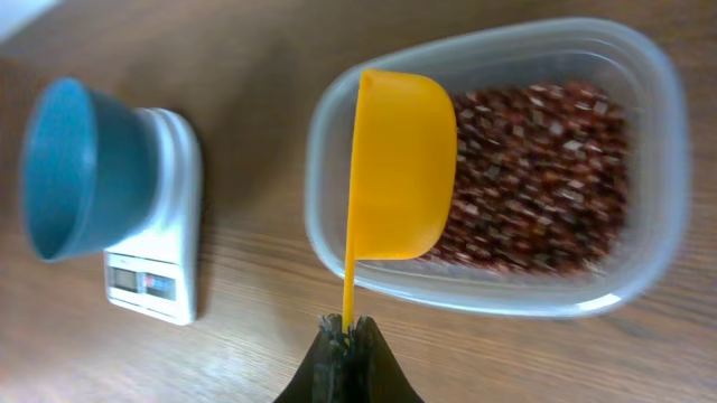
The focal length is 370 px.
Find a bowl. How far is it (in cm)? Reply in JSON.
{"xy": [75, 132], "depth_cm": 38.5}
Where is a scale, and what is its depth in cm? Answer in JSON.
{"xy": [150, 262], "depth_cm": 38.0}
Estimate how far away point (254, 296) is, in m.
0.32
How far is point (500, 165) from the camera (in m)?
0.18
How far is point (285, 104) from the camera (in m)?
0.33
